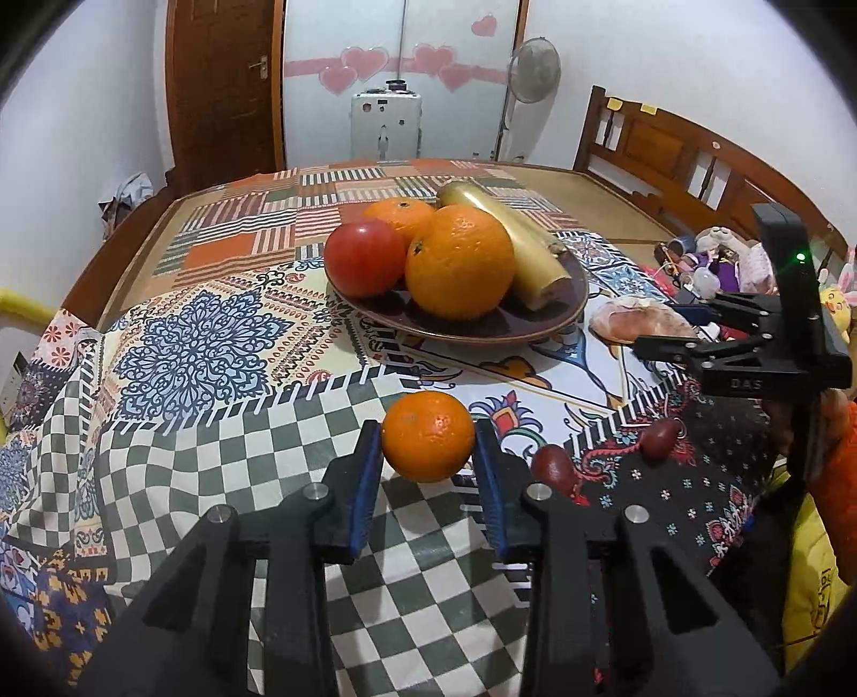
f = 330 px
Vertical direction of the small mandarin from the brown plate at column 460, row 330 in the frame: down
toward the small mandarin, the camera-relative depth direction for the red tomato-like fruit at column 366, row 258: closer
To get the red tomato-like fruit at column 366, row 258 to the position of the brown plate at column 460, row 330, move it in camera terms 5.1 cm right, 3.9 cm down and 1.2 cm forward.
